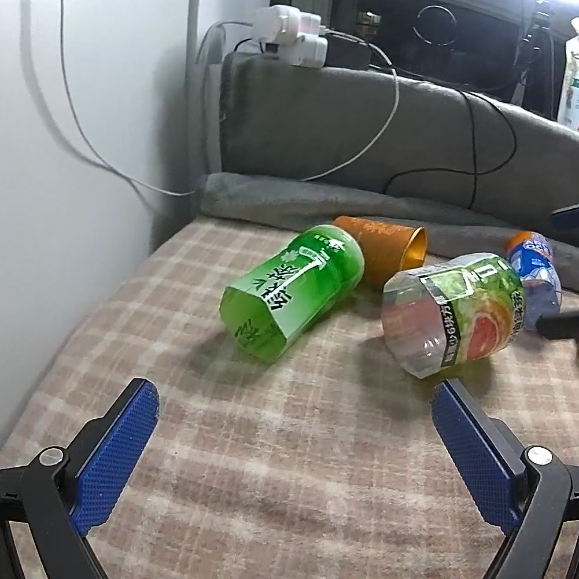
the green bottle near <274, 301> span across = 5.5 centimetres
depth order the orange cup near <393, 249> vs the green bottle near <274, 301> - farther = the orange cup
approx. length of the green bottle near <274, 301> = 12.3 centimetres
